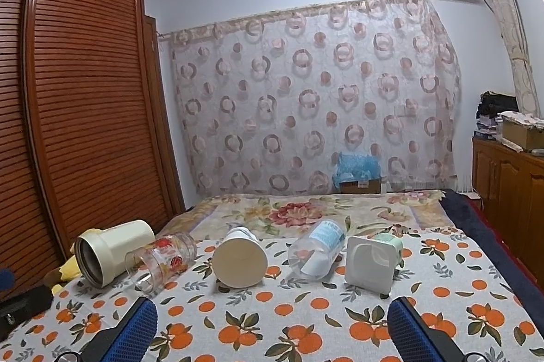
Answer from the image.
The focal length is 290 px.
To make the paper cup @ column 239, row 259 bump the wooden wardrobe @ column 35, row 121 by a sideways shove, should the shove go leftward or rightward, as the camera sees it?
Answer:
leftward
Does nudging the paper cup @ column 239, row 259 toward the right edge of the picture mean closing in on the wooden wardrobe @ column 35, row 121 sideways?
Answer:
no
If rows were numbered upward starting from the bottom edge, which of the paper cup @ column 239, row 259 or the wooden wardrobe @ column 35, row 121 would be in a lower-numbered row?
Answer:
the paper cup
